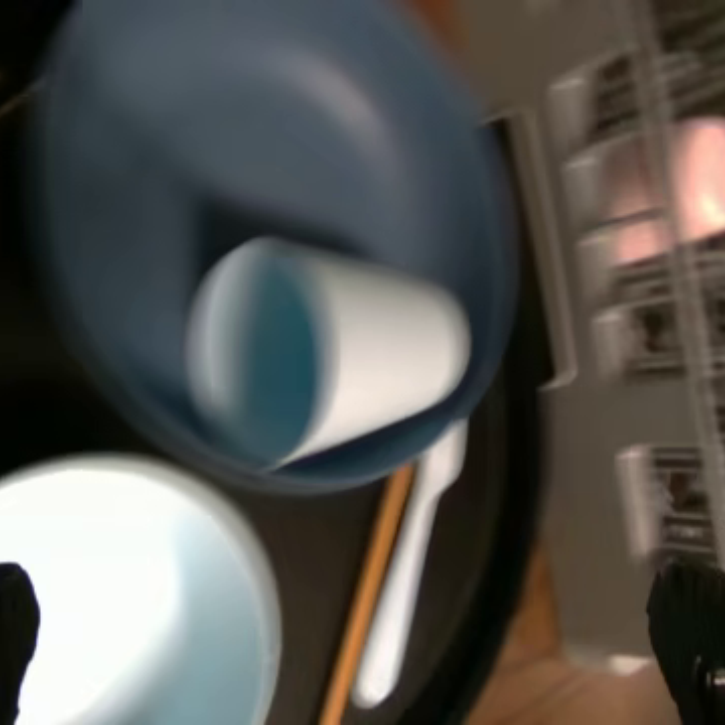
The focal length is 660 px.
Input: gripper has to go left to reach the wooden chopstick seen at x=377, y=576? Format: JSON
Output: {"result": false}
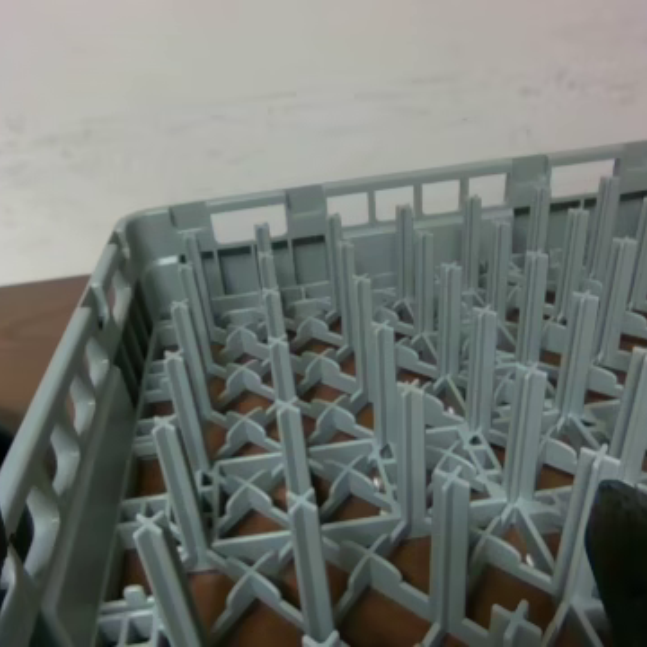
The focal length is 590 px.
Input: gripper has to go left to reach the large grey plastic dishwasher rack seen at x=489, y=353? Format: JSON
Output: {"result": false}
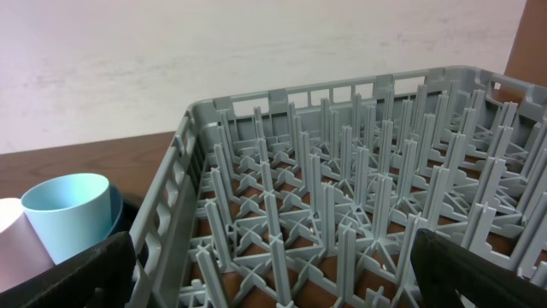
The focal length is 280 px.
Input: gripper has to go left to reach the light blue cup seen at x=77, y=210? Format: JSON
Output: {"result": true}
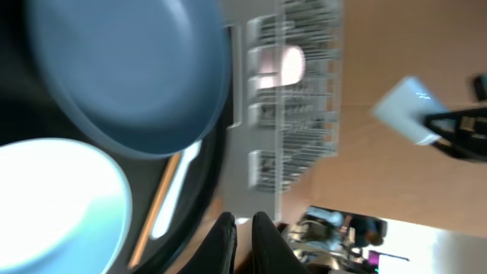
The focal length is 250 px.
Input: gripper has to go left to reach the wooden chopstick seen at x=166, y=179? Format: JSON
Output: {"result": true}
